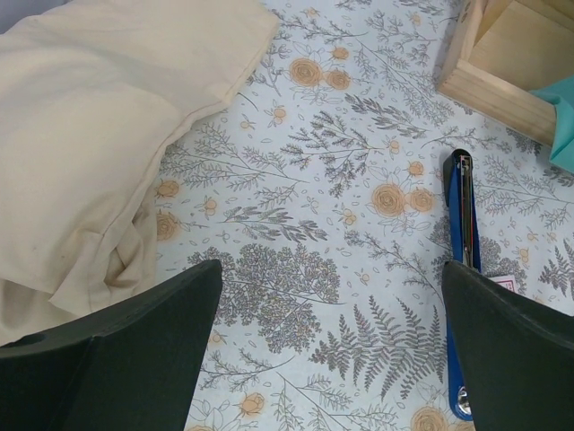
* **L/R offset from the gripper to the cloth at column 86, row 87 (centimeters; count right as positive):** -19
* **remaining gripper advance to the cloth at column 86, row 87 (centimeters):** 19
